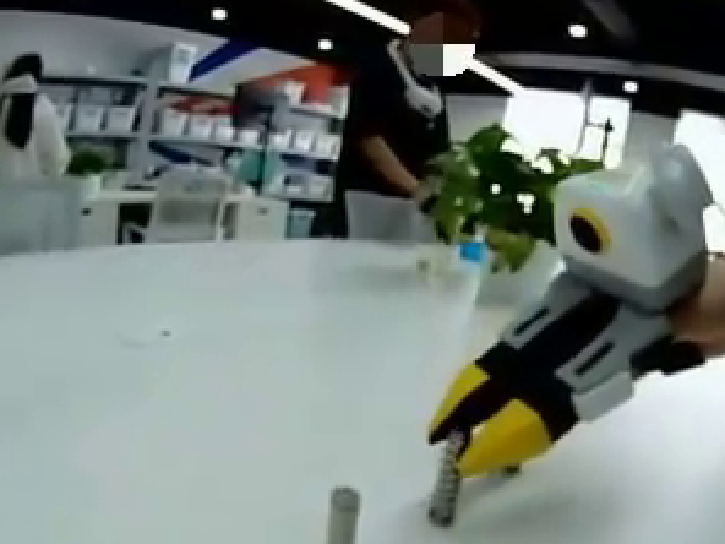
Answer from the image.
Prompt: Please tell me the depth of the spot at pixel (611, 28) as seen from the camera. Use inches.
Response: 152.4 inches.

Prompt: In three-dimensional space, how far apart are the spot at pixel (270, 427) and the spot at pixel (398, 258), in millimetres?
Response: The distance is about 982 millimetres.

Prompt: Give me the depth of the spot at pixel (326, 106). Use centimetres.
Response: The spot at pixel (326, 106) sits about 554.3 centimetres away.

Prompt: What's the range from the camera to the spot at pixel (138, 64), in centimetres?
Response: Its depth is about 469.8 centimetres.

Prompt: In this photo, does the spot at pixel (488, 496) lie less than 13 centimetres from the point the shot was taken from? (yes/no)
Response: no

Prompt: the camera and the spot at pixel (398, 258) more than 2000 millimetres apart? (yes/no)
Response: no

